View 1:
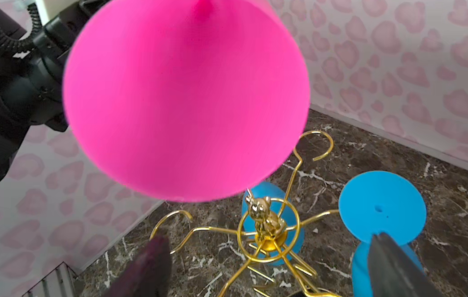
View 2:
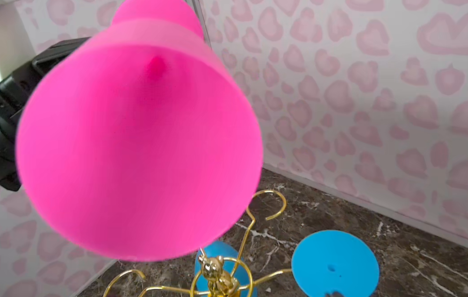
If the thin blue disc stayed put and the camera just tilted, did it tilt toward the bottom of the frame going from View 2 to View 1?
yes
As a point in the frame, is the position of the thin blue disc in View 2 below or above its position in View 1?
below
